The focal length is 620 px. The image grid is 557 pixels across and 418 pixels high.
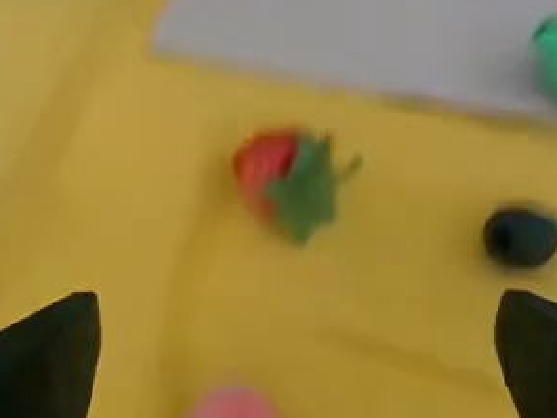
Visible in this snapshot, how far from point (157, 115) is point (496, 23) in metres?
0.144

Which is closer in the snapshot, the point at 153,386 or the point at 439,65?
the point at 153,386

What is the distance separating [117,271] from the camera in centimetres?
21.3

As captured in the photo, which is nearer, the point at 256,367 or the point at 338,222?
the point at 256,367

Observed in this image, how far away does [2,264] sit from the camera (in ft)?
0.700

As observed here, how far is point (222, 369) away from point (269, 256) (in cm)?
4.2

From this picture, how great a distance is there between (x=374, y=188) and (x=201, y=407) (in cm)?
9.9

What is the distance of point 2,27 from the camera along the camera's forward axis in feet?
0.863

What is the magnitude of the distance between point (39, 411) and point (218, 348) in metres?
0.120

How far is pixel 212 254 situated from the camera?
216 mm

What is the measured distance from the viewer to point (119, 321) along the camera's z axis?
0.672 feet

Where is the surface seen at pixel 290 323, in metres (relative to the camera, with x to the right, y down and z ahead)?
(0.004, 0.038, 0.205)

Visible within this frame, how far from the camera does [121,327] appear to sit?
0.668 feet

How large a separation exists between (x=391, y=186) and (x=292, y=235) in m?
0.042

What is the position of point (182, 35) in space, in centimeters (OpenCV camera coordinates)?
(-4.1, -7.4, 26.0)

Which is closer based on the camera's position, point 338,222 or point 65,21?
point 338,222

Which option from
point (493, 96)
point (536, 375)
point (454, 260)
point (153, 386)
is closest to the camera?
point (536, 375)

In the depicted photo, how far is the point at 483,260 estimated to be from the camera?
0.216 metres

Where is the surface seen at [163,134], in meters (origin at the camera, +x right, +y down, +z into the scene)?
(-0.045, -0.029, 0.238)

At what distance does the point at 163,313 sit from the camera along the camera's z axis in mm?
206

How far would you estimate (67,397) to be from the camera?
93mm

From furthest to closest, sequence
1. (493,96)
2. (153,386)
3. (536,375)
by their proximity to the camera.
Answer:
(493,96) > (153,386) > (536,375)

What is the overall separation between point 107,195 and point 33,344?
5.89 inches
